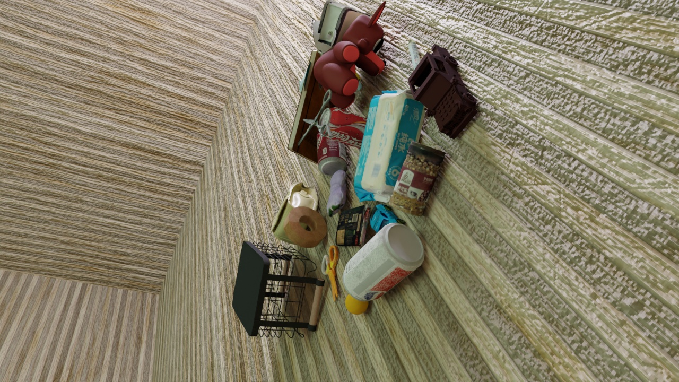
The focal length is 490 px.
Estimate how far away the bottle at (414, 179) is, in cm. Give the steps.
Edge pixels: (429, 146), (405, 212)
True size ≈ 10.8 cm
Size in pixels = √((429 - 405)² + (212 - 146)²) = 70 px
Depth = focal length · true size / size in pixels = 490 · 10.8 / 70 = 75.6 cm
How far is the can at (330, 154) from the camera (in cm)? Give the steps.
Edge pixels: (330, 139), (330, 175)
True size ≈ 8.2 cm
Size in pixels = 175 - 139 = 36 px
Depth = focal length · true size / size in pixels = 490 · 8.2 / 36 = 111.6 cm
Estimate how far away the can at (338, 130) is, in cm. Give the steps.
Edge pixels: (319, 120), (363, 135)
True size ≈ 9.4 cm
Size in pixels = √((363 - 319)² + (135 - 120)²) = 46 px
Depth = focal length · true size / size in pixels = 490 · 9.4 / 46 = 100.1 cm
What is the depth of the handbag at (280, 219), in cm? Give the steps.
Edge pixels: (311, 187), (281, 240)
True size ≈ 15.0 cm
Size in pixels = √((311 - 281)² + (240 - 187)²) = 61 px
Depth = focal length · true size / size in pixels = 490 · 15.0 / 61 = 120.5 cm
